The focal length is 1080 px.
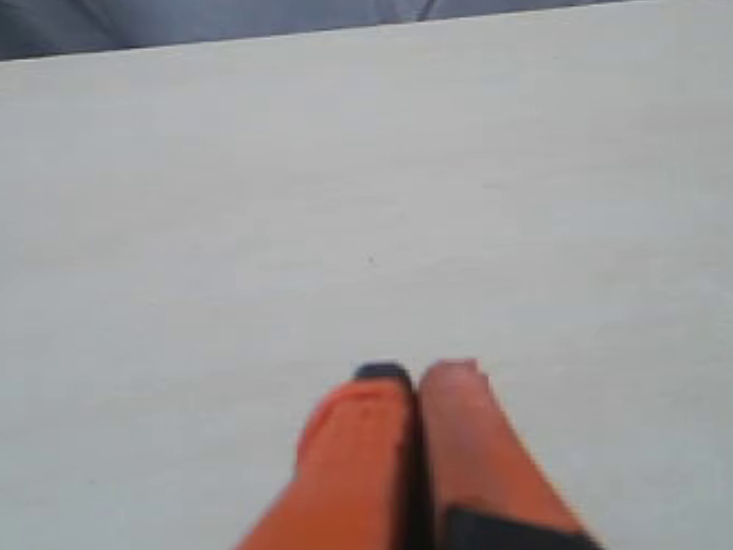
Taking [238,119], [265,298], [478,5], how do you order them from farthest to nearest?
[478,5] → [238,119] → [265,298]

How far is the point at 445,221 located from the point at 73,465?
0.637 feet

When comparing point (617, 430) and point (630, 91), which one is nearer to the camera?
point (617, 430)

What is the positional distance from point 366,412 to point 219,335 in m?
0.34

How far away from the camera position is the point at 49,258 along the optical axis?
48.7cm

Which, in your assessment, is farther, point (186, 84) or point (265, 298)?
point (186, 84)

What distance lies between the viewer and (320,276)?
46.4 cm

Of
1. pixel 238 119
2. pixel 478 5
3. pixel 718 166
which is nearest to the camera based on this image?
pixel 718 166

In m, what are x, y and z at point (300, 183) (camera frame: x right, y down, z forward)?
(-0.032, -0.044, 0.527)

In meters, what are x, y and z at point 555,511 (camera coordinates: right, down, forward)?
(0.015, 0.019, 0.088)

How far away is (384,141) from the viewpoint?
1.829 ft

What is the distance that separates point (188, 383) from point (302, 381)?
0.140 feet

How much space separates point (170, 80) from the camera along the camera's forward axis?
632 mm

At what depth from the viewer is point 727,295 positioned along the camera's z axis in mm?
434

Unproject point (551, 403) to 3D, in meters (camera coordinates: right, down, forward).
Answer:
(0.066, 0.045, 0.391)

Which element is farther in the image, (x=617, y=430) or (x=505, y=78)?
(x=505, y=78)

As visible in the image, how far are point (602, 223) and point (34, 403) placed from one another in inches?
9.74

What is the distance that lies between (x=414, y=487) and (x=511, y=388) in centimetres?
30.2

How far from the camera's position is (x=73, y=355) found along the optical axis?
431 millimetres

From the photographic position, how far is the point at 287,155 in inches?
21.67

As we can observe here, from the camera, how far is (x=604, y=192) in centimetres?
50.3

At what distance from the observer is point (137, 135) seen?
0.58m

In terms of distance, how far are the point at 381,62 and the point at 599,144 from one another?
6.16 inches
